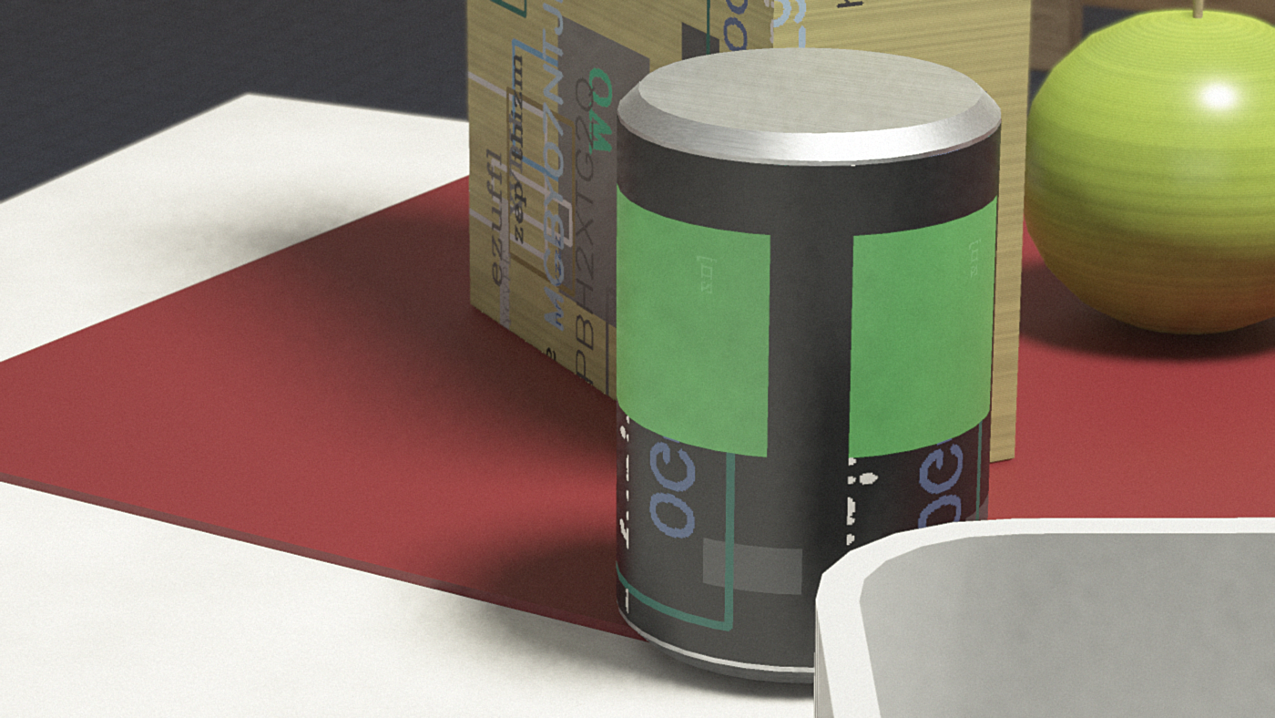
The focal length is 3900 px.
the can at pixel (794, 335) depth estimate	72.8 cm
pixel (775, 276) range from camera	72.5 cm
closer to viewer pixel (86, 441) vs pixel (753, 113)	Pixel (753, 113)
closer to viewer pixel (1087, 181) vs pixel (683, 254)	Pixel (683, 254)
depth at pixel (606, 285)	90.6 cm
sensor-to-pixel (1264, 16) distance	452.5 cm
